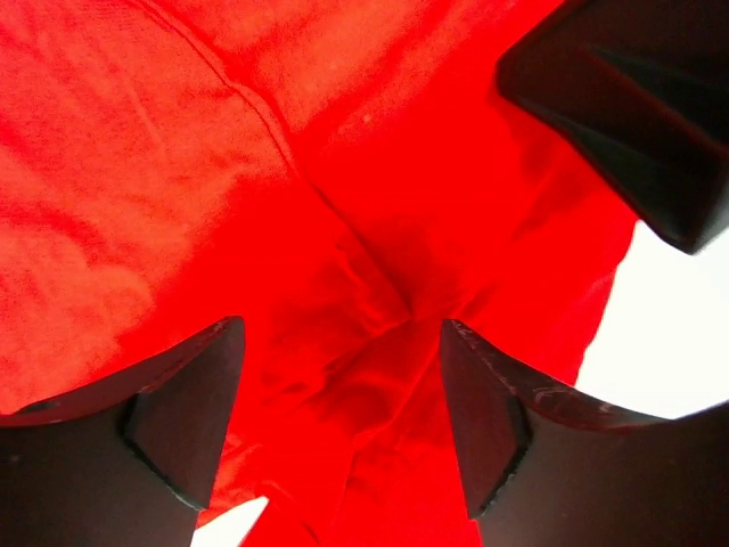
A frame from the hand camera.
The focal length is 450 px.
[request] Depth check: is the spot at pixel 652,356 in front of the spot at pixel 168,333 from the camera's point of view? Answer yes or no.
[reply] No
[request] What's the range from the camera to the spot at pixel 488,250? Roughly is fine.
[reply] 18 centimetres
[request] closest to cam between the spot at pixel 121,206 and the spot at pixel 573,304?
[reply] The spot at pixel 121,206
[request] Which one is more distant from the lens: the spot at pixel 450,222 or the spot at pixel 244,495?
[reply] The spot at pixel 244,495
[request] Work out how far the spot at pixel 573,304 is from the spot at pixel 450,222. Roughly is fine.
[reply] 7 centimetres
